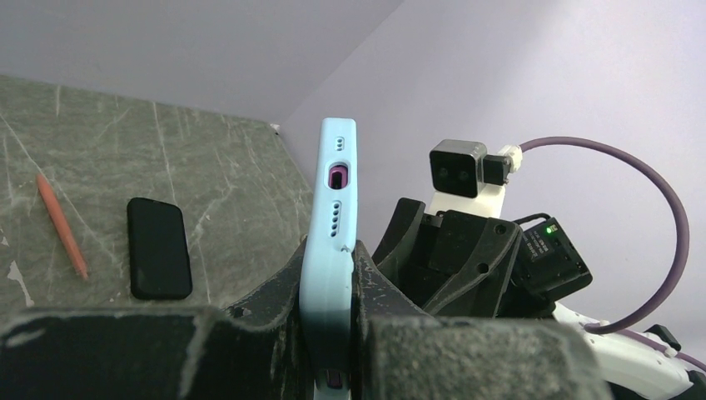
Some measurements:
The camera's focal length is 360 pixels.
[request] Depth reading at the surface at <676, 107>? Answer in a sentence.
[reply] Relative to the camera, the surface at <676, 107> sits at a depth of 0.64 meters.
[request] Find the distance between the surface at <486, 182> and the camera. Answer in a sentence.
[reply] The camera sees the surface at <486, 182> at a depth of 0.29 meters.
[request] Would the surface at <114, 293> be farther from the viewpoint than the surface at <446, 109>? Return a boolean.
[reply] False
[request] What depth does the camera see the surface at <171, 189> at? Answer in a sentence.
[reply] The surface at <171, 189> appears at a camera distance of 0.57 meters.
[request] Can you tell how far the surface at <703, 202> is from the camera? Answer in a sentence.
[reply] The camera's distance to the surface at <703, 202> comes out to 0.63 meters.
